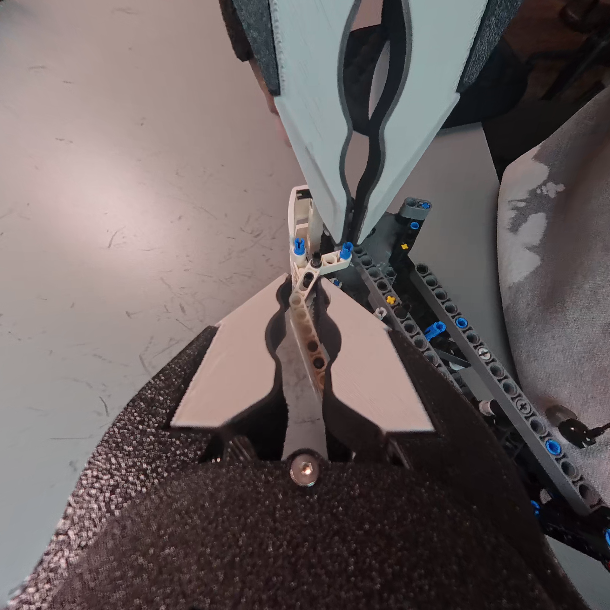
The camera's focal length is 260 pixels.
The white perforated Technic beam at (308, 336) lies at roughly 11.9 cm from the camera.
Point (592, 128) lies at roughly 17.6 cm from the camera.
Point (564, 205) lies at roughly 17.3 cm from the camera.
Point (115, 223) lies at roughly 20.6 cm from the camera.
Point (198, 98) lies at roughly 24.8 cm from the camera.
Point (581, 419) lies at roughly 13.7 cm from the camera.
